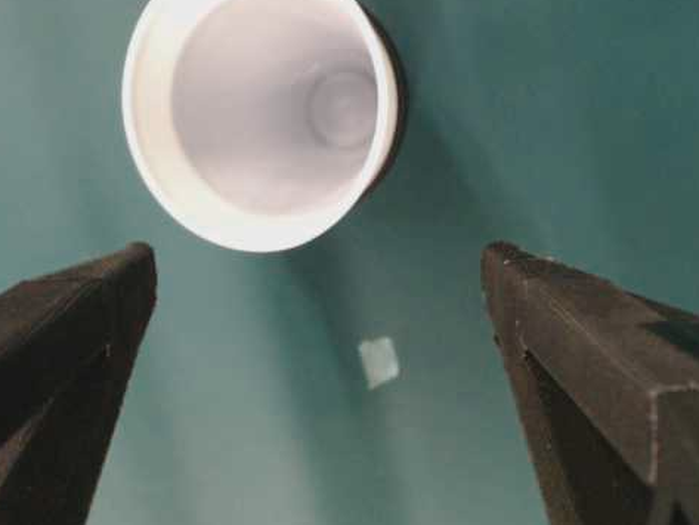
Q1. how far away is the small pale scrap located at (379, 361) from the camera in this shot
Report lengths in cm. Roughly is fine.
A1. Close to 34 centimetres.

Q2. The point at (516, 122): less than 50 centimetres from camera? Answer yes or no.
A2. yes

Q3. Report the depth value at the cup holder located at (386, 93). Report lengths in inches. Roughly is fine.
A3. Its depth is about 9 inches.

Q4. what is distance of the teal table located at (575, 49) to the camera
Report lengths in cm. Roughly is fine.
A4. The depth is 33 centimetres.

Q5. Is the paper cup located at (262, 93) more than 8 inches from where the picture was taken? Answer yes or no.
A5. yes

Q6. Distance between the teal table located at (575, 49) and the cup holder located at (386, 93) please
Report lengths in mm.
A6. Roughly 119 millimetres.

